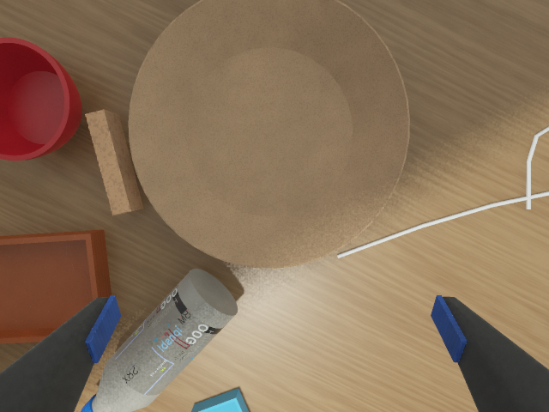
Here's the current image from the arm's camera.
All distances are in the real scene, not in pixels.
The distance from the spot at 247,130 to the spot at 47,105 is 18.0 centimetres.
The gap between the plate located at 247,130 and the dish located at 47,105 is 4.3 centimetres.
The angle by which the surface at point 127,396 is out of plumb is 78 degrees.
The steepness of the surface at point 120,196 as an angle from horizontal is 1 degree.
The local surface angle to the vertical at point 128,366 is 65 degrees.
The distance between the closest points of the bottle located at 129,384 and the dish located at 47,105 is 14.8 centimetres.
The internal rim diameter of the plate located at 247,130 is 22.4 centimetres.
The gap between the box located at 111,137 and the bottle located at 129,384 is 7.0 centimetres.
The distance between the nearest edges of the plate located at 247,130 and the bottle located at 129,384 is 2.0 centimetres.
